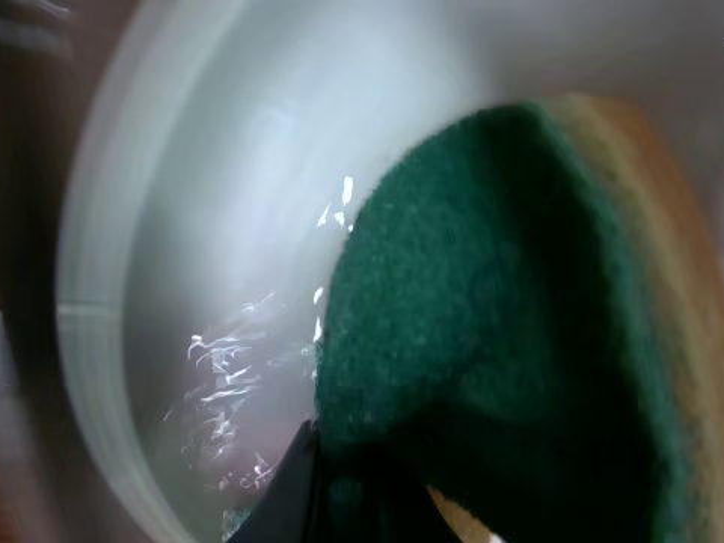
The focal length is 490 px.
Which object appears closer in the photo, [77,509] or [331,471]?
[331,471]

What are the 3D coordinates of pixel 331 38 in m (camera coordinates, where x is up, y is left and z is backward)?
(0.035, 0.005, -0.073)

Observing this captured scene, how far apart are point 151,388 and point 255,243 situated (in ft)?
0.131

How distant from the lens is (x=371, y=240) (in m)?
0.086

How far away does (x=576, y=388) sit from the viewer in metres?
0.085

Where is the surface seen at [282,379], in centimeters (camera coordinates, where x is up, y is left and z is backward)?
(-2.2, 1.6, -10.1)

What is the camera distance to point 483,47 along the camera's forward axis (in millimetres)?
75

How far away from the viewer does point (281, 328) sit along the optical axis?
0.313 ft

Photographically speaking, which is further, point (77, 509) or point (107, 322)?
point (77, 509)

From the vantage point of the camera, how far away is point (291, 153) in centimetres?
8.1

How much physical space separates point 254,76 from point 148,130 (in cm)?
1.9

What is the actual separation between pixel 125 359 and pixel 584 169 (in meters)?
0.093

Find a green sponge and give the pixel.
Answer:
(500, 332)

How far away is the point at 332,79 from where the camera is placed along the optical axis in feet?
0.250

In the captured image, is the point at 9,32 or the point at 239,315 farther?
the point at 239,315

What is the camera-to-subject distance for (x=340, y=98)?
3.05 inches

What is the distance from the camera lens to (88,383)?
0.098m

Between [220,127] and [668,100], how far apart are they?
74 mm
